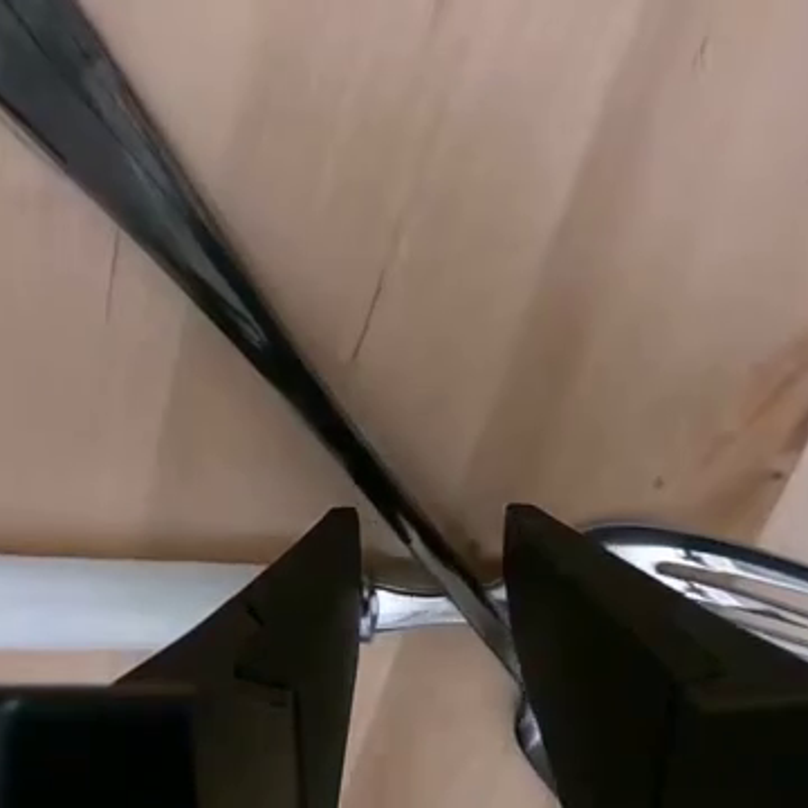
pointing at the dark fork at x=155, y=203: required horizontal and vertical move
Give it in centimeters. Just the number. Positive means right and down.
[-3.8, -4.7]
The white-handled fork at x=43, y=600 is on the left or the right of the end effector?
left
To point my fingers straight at the white-handled fork at x=43, y=600, up or down in my image?
down
Guess how far the dark fork at x=155, y=203 is from the lens. Give it in centimeters. Just the number.
9.3
